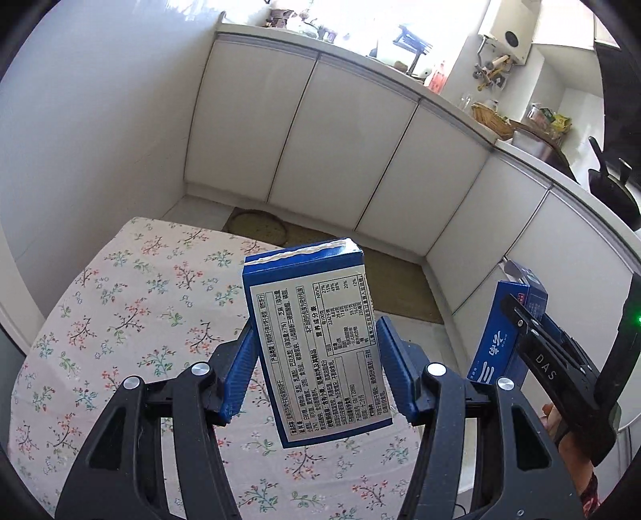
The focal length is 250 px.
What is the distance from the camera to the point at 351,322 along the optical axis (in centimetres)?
10.9

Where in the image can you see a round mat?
[256,224]

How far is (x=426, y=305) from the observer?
102.3 centimetres

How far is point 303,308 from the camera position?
0.11m

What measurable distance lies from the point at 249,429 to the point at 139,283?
0.913 ft

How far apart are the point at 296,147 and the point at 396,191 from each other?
445 millimetres

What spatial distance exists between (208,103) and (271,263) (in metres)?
0.94

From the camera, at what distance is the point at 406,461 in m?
0.26

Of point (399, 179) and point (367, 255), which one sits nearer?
point (399, 179)

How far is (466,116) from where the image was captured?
28.37 inches

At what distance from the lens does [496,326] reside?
7.17 inches

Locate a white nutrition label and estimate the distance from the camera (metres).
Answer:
(316, 351), 0.104 metres

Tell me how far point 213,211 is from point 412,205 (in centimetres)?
86.3

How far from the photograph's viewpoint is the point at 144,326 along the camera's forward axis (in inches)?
11.05

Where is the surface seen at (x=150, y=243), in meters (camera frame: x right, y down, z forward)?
(-0.324, -0.034, 0.390)

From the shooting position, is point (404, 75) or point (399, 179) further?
point (399, 179)

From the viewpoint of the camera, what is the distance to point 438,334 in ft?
2.97

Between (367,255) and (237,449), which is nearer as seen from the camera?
(237,449)

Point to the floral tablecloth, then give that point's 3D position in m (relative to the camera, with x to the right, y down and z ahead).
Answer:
(132, 320), at (-0.275, 0.086, 0.276)

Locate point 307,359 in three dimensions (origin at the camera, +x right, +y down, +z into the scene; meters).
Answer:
(-0.006, 0.043, 0.104)
